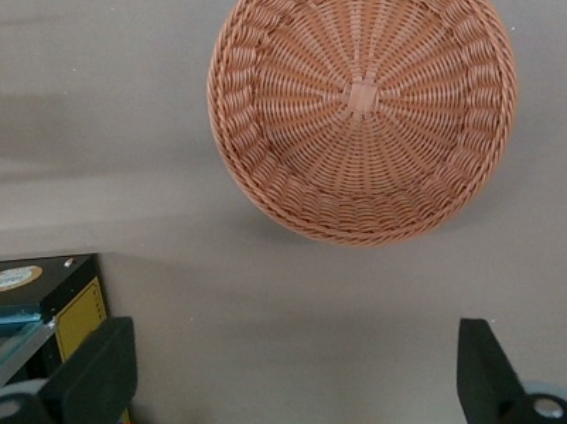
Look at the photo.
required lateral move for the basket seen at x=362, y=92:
right
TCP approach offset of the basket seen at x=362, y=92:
16.2 in
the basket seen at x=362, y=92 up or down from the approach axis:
up
